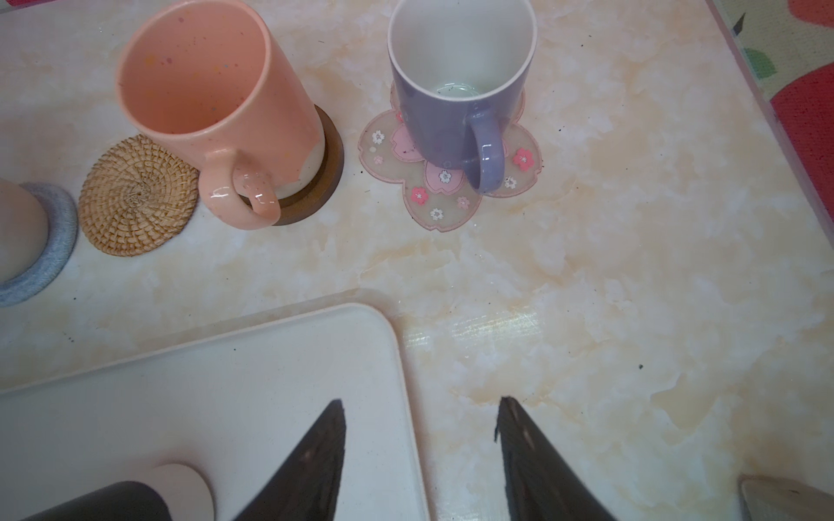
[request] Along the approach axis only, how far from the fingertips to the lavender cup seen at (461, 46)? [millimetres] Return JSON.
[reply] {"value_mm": 196}
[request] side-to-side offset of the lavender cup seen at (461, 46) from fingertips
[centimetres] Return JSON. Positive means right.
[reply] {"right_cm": 3.0}
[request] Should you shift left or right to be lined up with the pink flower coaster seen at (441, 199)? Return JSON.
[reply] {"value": "right"}
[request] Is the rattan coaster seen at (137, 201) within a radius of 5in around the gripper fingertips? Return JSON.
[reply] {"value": false}
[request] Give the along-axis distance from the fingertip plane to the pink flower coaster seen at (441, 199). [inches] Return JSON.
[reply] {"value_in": 6.8}
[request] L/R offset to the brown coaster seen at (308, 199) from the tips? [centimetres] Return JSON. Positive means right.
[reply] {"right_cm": -9.2}
